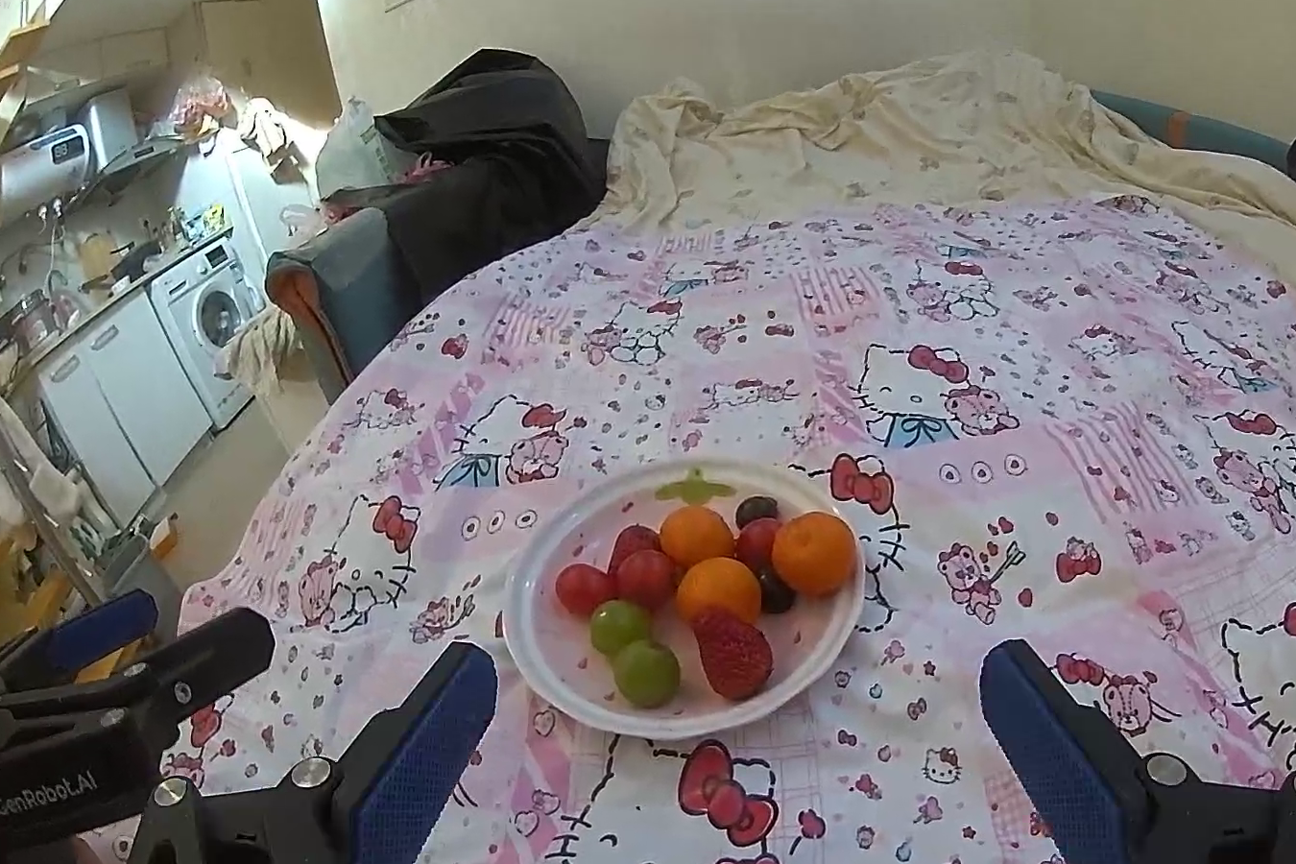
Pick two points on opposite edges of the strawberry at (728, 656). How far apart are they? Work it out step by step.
Physical size: about 3.3 cm
Opposite edges: (701, 665), (768, 643)
Size in pixels = sqrt((768 - 701)^2 + (665 - 643)^2) = 71 px
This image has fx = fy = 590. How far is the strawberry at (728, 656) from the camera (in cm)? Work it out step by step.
Distance from the camera = focal length * physical size / size in pixels = 590 * 3.3 / 71 = 27.4 cm
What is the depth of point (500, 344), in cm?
55.4
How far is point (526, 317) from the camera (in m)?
0.587
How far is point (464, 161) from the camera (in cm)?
94.8
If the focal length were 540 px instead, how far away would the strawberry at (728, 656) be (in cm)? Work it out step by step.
Distance from the camera = focal length * physical size / size in pixels = 540 * 3.3 / 71 = 25.1 cm
